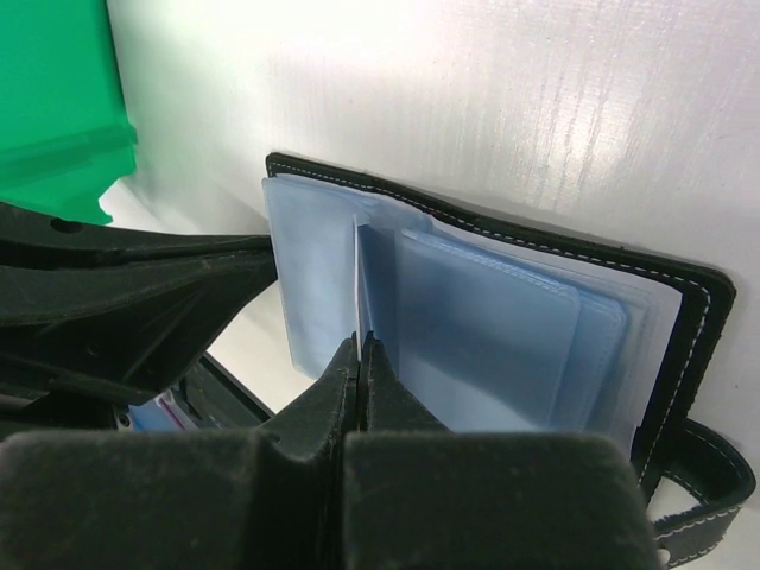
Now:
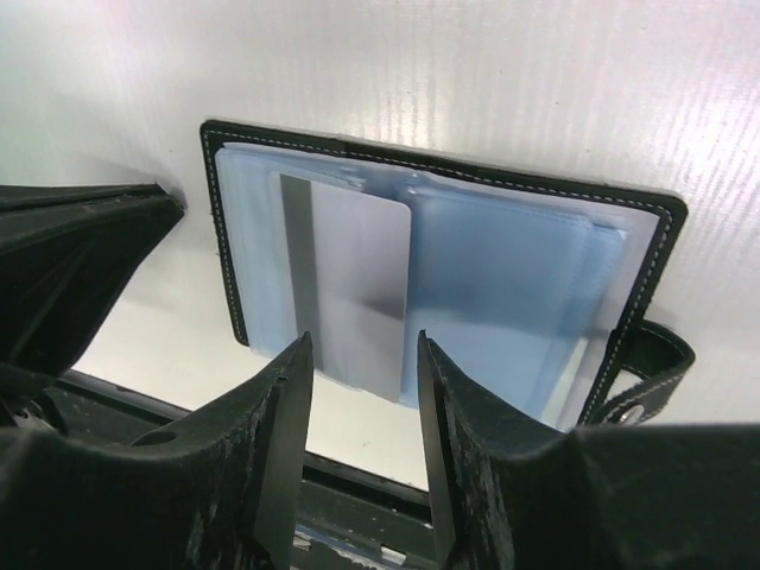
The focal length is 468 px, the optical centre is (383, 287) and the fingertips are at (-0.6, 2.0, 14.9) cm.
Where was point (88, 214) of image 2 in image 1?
[204, 269]
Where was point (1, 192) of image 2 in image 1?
[142, 240]
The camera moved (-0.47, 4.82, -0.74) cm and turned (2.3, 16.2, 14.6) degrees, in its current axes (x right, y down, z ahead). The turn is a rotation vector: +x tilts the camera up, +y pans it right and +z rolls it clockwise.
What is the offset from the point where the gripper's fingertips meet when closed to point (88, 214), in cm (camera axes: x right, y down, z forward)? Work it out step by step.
Match in image 1: (204, 269)
Lens distortion: small
Without the rotation = (204, 269) rotated by (-2.3, -16.2, -14.6) degrees = (34, 359)
Parallax in y = 359 - 214 = 145 px
Pixels from centre = 359 - 287 = 72 px
Depth = (focal length · move down - pixels from centre · move ahead) / parallax = (468 · 4.82 - 72 · (-0.74)) / 145 = (2255.76 - (-53.28)) / 145 = 2309.04 / 145 = 15.9 cm
Right of the camera ≈ -10.2 cm
Down from the camera ≈ -2.5 cm
Offset = (right, down, depth) - fingertips = (-10.2, -2.5, 15.9) - (-0.6, 2.0, 14.9) = (-9.6, -4.5, 1.0) cm
Between the fingers? no
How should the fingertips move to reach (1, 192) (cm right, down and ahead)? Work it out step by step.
Match in image 1: (142, 240)
Lens distortion: small
Without the rotation = (142, 240) rotated by (-2.3, -16.2, -14.6) degrees = (-62, 346)
Parallax in y = 346 - 192 = 154 px
Pixels from centre = 346 - 287 = 59 px
Depth = (focal length · move down - pixels from centre · move ahead) / parallax = (468 · 4.82 - 59 · (-0.74)) / 154 = (2255.76 - (-43.66)) / 154 = 2299.42 / 154 = 14.9 cm
Right of the camera ≈ -12.3 cm
Down from the camera ≈ -3.1 cm
Offset = (right, down, depth) - fingertips = (-12.3, -3.1, 14.9) - (-0.6, 2.0, 14.9) = (-11.7, -5.1, 0.0) cm
Between the fingers? no
